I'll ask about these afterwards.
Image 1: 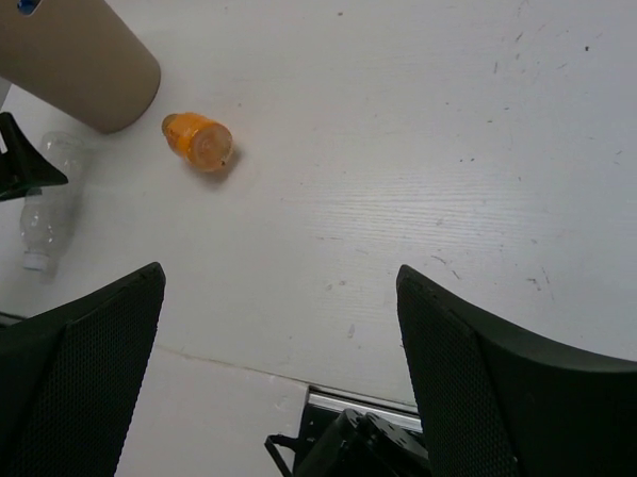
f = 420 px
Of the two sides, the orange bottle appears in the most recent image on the left.
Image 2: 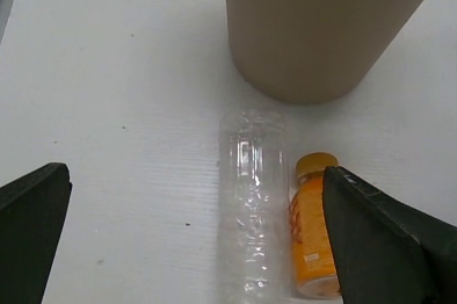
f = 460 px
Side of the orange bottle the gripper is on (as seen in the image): left
